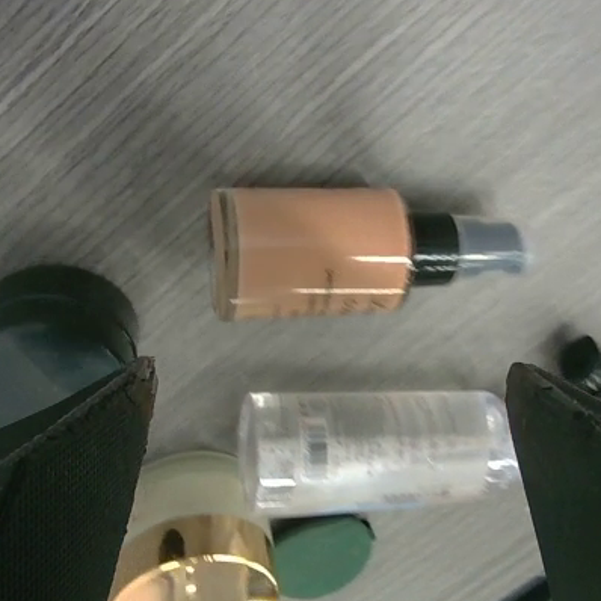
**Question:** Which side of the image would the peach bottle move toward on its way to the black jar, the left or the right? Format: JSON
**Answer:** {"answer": "left"}

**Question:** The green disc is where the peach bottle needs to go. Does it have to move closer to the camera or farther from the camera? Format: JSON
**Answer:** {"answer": "farther"}

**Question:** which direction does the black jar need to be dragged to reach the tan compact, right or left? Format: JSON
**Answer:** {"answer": "right"}

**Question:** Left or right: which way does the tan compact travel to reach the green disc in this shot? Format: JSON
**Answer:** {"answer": "right"}

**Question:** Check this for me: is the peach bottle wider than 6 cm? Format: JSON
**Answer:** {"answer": false}

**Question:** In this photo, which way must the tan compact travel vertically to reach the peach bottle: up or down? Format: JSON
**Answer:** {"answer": "up"}

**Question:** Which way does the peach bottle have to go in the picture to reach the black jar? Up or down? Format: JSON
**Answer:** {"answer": "down"}

